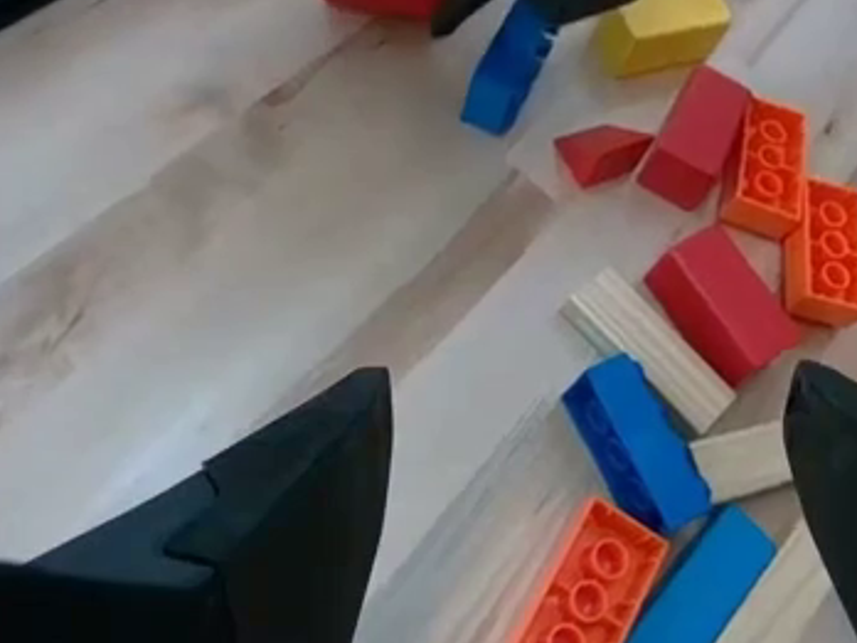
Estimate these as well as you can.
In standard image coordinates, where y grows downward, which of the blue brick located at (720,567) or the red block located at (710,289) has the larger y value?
the blue brick
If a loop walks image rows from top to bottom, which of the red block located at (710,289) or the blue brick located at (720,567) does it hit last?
the blue brick
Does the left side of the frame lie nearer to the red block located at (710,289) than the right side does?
no
